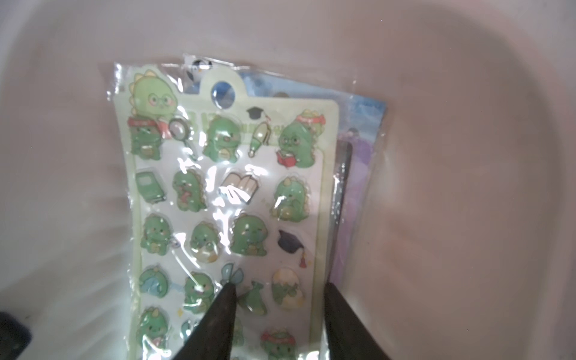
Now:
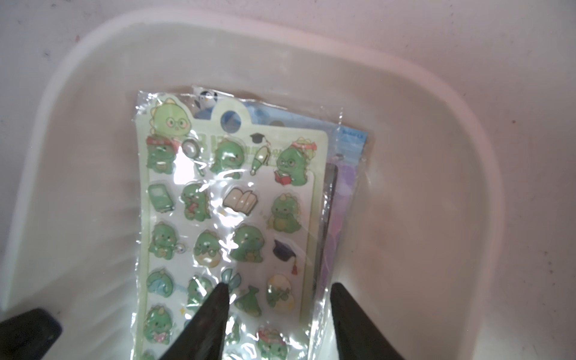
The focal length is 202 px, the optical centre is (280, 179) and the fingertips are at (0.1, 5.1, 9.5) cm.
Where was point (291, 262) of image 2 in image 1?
[299, 254]
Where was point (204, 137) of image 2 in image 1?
[193, 115]
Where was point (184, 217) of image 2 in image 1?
[177, 208]
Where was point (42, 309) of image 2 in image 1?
[6, 314]
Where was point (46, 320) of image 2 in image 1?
[10, 327]
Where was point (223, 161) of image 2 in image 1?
[216, 142]
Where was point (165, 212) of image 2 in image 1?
[156, 202]
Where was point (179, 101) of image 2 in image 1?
[161, 73]
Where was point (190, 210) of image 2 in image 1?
[183, 200]
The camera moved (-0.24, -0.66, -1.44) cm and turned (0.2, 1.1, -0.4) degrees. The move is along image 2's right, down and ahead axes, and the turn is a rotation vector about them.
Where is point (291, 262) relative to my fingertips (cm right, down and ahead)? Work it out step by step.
Match in image 1: (299, 254)
Lens distortion: small
Corrected for the turn = (299, 254) rotated by (-0.2, -1.1, 0.4) degrees = (295, 255)
Shift in y = 255 - 262 = -7 px, too small to triangulate
Depth by eye ≈ 11.6 cm
Right of the camera ≈ 0.7 cm
Down from the camera ≈ 4.4 cm
Offset = (right, down, depth) - fingertips = (0.7, 4.4, 11.6) - (0.1, 5.1, 9.5) = (0.6, -0.7, 2.1) cm
Would closing now pinch that exact spot? no
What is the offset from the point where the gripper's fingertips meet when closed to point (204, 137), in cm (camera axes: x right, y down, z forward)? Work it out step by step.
Match in image 1: (193, 115)
Lens distortion: small
Corrected for the turn = (193, 115) rotated by (-0.2, -1.1, 0.4) degrees = (189, 115)
Shift in y = 115 - 137 = -22 px
Pixels from centre = 115 - 179 = -64 px
Depth = (focal length · move down - pixels from centre · move ahead) / shift = (202 · (-0.66) - (-64) · (-1.44)) / (-22) = (-133.32 - 92.16) / (-22) = -225.48 / (-22) = 10.2 cm
Right of the camera = (x - centre x) · depth / focal length = (204 - 280) · 10.2 / 202 = -3.8 cm
Down from the camera = (y - centre y) · depth / focal length = (137 - 179) · 10.2 / 202 = -2.1 cm
Offset = (right, down, depth) - fingertips = (-3.8, -2.1, 10.2) - (0.1, 5.1, 9.5) = (-3.9, -7.2, 0.7) cm
Would closing now pinch that exact spot? no
